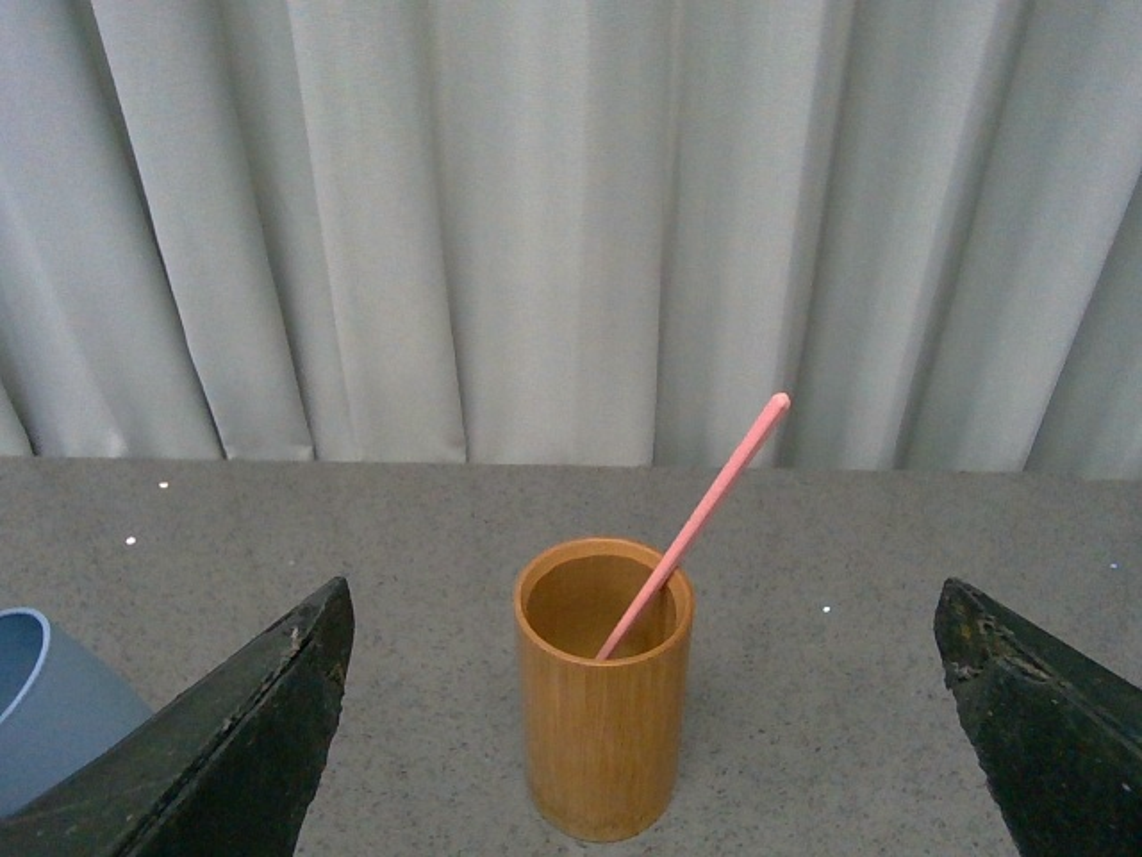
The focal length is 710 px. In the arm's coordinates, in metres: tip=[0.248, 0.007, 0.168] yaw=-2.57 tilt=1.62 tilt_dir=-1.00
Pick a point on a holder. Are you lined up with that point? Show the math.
Holder: pixel (604, 693)
Where the gripper would land if it went straight down: below the image
Error right in the image ≈ 0.000 m
Error up in the image ≈ 0.135 m
Image right, in the arm's axes = (cos(yaw), sin(yaw)) = (cos(-2.57), sin(-2.57)) = (-0.841, -0.541)
Image up, in the arm's axes = (-sin(yaw), cos(yaw)) = (0.541, -0.841)
Move = error right × image right + error up × image up = 0.000 × (-0.841, -0.541) + 0.135 × (0.541, -0.841) = (0.073, -0.114) m
New position = tip + move = (0.248, 0.007) + (0.073, -0.114) = (0.321, -0.107) m
Distance to move = √(0.073² + (-0.114)²) = 0.135 m
Lined up (within 0.02 m)? 0.135 ≥ 0.02, so no
